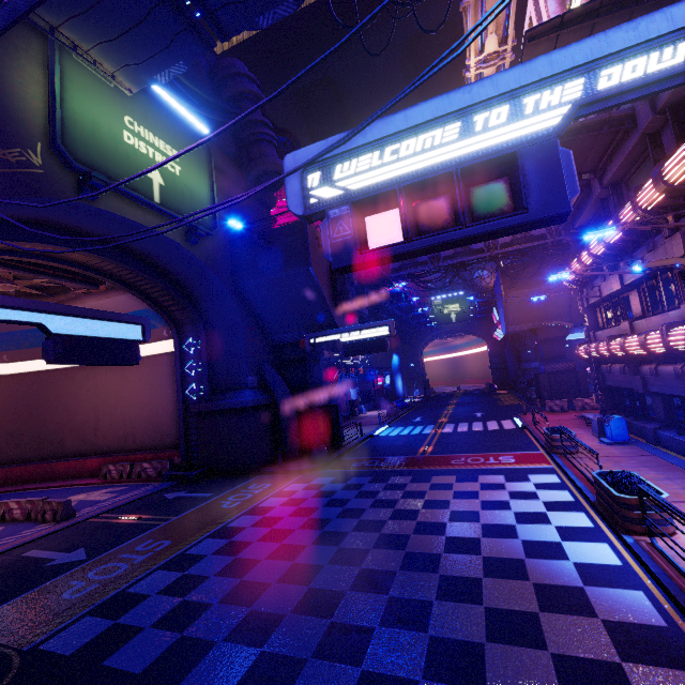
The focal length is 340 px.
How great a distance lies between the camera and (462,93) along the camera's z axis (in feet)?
12.1

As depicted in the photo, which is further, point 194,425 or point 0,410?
point 0,410

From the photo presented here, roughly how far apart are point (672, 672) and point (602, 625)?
987 millimetres

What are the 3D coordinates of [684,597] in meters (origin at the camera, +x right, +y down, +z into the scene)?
(5.75, 4.29, 5.76)

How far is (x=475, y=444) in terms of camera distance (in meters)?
19.6

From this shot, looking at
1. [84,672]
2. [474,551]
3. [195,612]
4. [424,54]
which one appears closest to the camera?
[84,672]

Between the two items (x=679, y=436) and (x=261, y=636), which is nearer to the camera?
(x=261, y=636)

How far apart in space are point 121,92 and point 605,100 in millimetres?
17751

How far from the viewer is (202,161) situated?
18.2 metres

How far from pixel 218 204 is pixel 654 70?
4.30 metres

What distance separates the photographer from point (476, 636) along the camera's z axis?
18.7ft

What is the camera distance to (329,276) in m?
20.8

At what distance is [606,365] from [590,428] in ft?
12.1

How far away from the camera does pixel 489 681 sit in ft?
16.0

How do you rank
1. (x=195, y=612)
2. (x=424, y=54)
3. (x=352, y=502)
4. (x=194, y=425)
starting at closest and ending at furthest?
(x=195, y=612), (x=352, y=502), (x=194, y=425), (x=424, y=54)

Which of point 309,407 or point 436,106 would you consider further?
point 309,407

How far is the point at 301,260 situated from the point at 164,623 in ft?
51.6

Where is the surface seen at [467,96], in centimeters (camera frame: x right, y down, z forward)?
(134, -264, 368)

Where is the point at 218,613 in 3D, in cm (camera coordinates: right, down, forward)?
(-256, 561, 708)

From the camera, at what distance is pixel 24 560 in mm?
10914

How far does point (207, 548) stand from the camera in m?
10.2

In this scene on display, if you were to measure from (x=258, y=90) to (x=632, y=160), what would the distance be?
806 inches

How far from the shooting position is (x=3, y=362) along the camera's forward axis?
79.9ft
